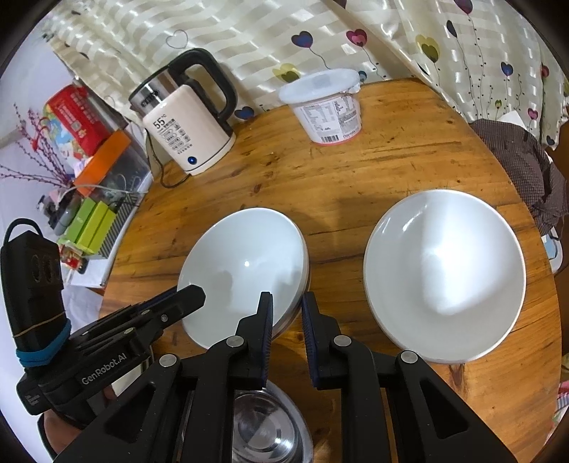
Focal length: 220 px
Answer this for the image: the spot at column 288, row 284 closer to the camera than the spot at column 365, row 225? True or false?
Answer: True
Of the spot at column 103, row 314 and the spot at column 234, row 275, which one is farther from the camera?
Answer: The spot at column 103, row 314
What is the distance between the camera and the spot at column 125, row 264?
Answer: 393 mm
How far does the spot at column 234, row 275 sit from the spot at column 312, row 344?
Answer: 121 mm
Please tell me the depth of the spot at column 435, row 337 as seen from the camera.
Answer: 89 mm
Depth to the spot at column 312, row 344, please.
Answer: 80 mm
